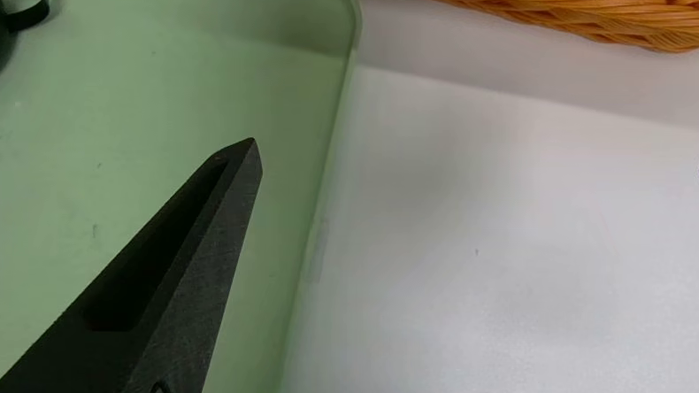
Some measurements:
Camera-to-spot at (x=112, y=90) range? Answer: roughly 31.4 centimeters
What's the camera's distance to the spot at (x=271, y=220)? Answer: roughly 29.3 centimeters
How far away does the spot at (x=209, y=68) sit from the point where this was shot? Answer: roughly 31.1 centimeters
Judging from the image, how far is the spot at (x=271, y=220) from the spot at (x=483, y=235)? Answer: roughly 10.6 centimeters
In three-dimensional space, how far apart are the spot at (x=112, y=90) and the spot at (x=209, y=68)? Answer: roughly 5.0 centimeters
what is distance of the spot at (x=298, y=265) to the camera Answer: roughly 28.7 centimeters
